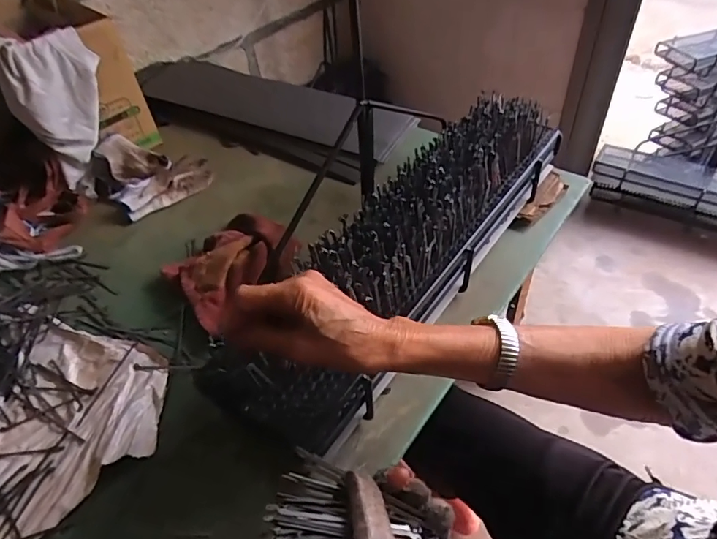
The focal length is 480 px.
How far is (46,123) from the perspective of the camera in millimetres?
780

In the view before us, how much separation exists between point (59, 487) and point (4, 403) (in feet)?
0.49

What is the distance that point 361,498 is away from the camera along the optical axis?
33.3 cm

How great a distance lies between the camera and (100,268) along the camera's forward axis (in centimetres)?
73.8

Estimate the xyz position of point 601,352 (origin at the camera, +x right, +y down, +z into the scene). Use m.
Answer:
(0.193, 0.065, 0.377)

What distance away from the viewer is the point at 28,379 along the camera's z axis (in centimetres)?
60.0

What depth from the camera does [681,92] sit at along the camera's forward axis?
1.54 meters

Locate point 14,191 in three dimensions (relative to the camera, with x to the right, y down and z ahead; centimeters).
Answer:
(-59.5, -13.4, 84.3)

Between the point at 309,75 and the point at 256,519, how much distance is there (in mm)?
1491

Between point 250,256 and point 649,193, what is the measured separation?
1362mm

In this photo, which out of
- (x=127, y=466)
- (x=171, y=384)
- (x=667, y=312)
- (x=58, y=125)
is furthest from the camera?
(x=667, y=312)

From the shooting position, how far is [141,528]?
46.9cm

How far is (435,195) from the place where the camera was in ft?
1.88

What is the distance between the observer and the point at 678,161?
1529 mm

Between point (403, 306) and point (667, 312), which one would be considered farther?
point (667, 312)

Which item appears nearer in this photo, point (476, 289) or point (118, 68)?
point (476, 289)

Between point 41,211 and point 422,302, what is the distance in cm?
67.6

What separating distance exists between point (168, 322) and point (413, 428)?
354 mm

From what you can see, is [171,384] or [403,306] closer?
[403,306]

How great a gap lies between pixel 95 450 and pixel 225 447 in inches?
5.50

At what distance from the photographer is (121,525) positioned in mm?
472

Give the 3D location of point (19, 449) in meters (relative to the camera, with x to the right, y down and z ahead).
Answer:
(-0.371, 0.197, 0.536)

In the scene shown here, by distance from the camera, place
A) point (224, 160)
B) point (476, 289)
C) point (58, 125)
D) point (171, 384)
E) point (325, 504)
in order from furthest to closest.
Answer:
point (224, 160) → point (58, 125) → point (476, 289) → point (171, 384) → point (325, 504)
